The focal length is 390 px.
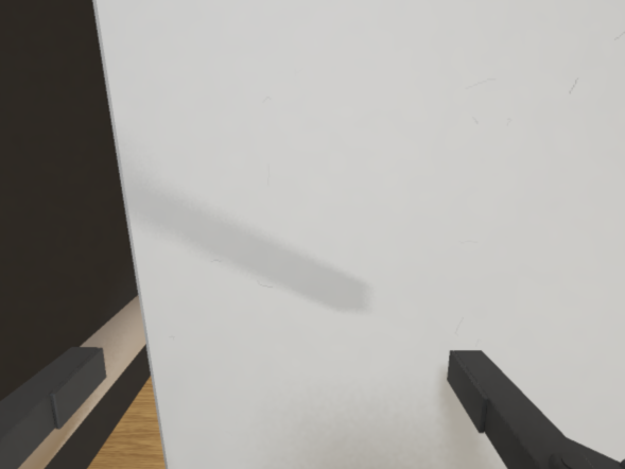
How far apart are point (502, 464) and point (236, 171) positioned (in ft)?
0.495

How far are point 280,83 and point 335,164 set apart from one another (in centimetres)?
3.0

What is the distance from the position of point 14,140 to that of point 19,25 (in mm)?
139

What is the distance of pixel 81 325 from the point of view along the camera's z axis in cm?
54.5

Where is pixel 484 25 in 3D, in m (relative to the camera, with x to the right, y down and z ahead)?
(0.051, -0.061, 0.116)

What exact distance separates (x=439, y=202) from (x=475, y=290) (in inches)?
1.35

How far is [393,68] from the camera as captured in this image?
11.9cm

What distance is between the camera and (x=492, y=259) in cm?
13.3

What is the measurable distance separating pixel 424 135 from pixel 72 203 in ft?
1.830

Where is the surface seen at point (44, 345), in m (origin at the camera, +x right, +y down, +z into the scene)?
(-0.331, 0.136, 0.467)

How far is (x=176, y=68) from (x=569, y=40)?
11.8 centimetres

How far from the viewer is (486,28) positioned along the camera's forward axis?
117 millimetres

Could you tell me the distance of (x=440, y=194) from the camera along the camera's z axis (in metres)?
0.128

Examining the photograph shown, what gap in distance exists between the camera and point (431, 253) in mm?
132

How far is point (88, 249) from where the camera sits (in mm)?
571

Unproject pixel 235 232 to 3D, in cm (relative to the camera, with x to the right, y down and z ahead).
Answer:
(-2.6, -0.1, 13.0)

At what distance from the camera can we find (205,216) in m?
0.129

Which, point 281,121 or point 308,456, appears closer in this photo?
point 281,121

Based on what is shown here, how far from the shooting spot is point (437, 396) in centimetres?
14.5
